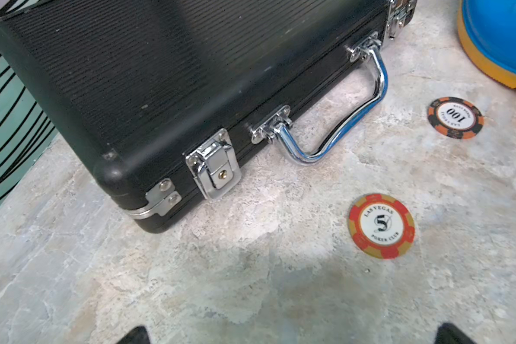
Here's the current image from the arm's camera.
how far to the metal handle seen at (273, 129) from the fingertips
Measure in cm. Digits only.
12.1
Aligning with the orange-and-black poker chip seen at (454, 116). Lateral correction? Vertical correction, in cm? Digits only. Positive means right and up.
12.9, 1.8
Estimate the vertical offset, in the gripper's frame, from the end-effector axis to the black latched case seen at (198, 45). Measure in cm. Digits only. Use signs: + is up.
7.0
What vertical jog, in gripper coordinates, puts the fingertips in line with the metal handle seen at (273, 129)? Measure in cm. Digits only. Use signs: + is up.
2.4
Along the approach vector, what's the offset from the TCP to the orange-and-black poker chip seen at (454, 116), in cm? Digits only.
16.2
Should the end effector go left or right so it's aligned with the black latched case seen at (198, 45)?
left
